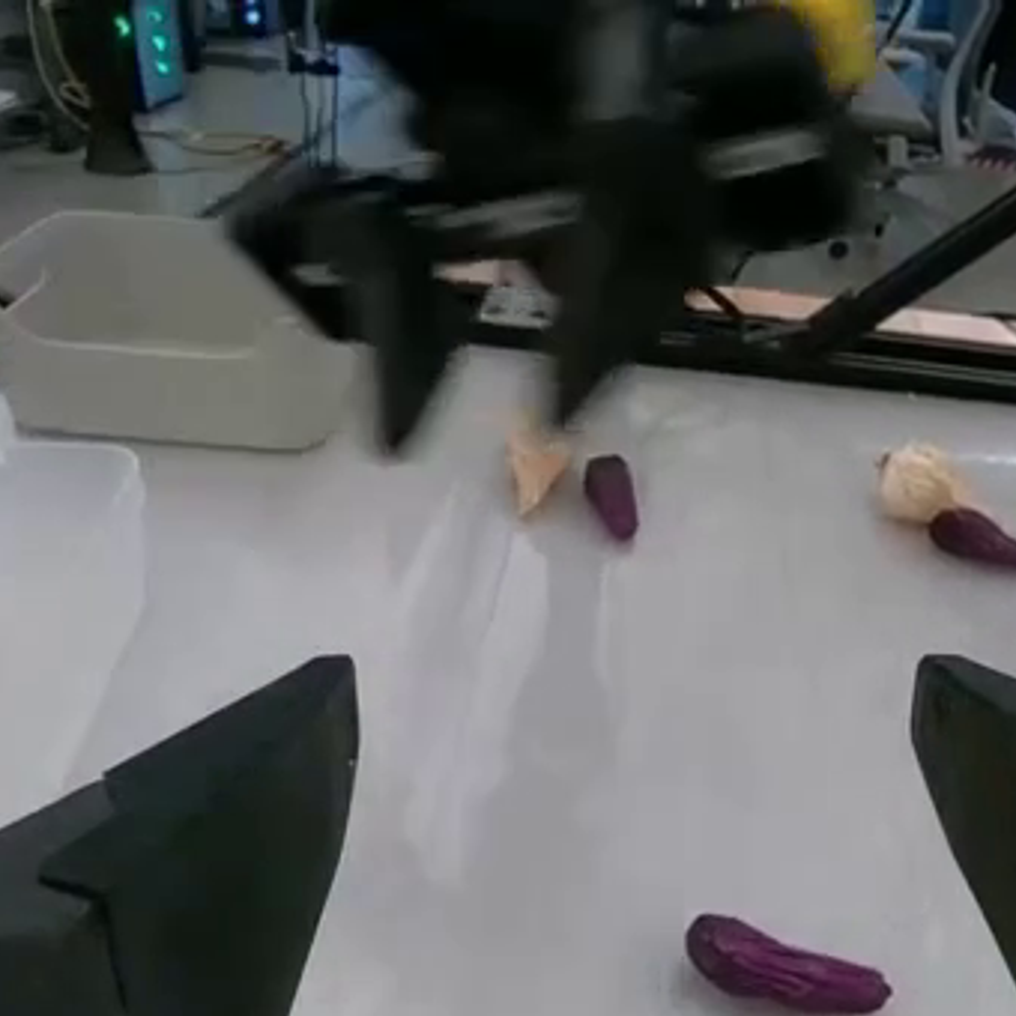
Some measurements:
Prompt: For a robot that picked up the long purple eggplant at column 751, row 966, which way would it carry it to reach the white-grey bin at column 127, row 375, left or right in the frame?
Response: left

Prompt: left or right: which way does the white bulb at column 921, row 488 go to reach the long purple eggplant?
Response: left

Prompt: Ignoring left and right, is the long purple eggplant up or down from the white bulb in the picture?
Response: down

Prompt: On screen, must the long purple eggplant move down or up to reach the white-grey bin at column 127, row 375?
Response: up

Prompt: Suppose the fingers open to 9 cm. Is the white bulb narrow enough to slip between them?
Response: yep

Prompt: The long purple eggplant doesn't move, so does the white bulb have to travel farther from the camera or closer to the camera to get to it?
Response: closer

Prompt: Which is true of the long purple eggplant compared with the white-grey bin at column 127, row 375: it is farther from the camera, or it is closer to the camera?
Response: closer

